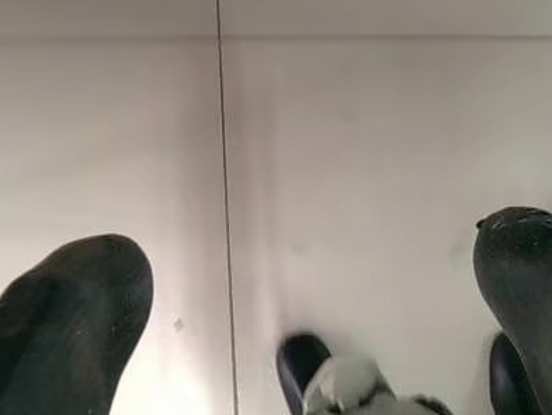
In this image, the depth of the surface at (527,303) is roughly nine centimetres.
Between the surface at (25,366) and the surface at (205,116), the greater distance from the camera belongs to the surface at (205,116).
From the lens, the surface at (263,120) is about seventy-one centimetres away.
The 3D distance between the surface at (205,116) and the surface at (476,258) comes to sixty-two centimetres.
